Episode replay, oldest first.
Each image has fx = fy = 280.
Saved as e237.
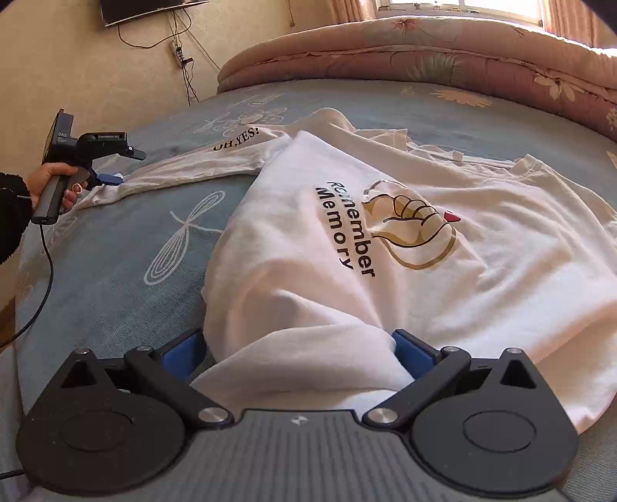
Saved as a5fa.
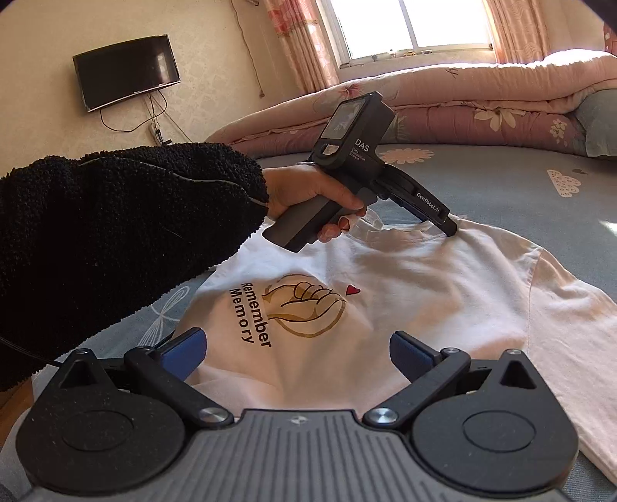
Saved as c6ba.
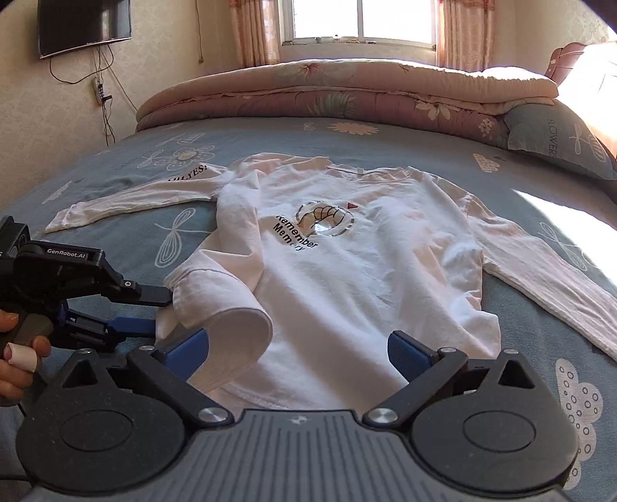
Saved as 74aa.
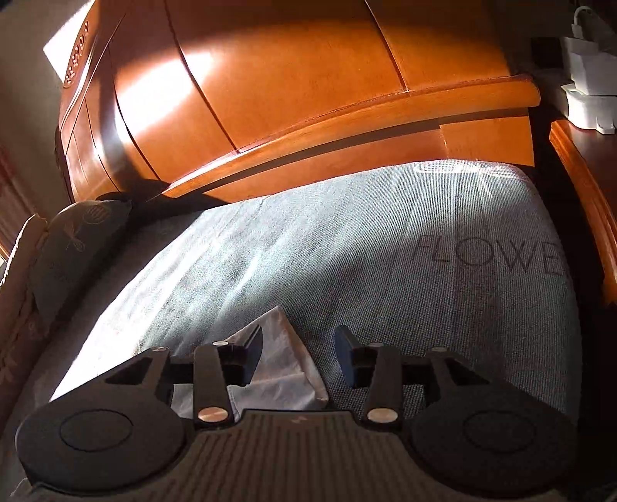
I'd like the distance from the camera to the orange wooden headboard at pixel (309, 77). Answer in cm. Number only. 25
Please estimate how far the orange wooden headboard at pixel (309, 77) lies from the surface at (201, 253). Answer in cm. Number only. 25
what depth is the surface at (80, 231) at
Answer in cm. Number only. 60
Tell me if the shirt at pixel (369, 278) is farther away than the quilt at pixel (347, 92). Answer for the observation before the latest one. nope
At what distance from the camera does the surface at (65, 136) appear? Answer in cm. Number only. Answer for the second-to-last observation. 117
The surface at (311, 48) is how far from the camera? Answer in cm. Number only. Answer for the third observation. 200
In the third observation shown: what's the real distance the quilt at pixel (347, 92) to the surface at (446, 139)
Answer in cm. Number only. 37
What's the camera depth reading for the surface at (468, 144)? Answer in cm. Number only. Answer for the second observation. 62
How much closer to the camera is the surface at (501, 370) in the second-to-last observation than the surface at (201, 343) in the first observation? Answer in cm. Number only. 7
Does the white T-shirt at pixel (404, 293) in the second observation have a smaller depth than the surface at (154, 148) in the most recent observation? yep
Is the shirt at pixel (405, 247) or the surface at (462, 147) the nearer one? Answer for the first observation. shirt at pixel (405, 247)
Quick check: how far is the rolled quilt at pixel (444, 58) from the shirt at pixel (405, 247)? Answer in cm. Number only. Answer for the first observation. 73
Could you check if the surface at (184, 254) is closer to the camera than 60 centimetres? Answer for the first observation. yep
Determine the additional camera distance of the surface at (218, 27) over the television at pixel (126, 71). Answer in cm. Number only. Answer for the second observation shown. 53
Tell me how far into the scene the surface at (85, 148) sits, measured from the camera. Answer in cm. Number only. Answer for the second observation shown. 128
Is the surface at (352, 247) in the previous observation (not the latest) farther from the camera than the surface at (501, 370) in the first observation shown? yep
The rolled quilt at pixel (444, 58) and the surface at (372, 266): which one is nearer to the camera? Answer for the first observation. surface at (372, 266)
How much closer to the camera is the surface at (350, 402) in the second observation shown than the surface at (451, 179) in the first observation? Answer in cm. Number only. 7
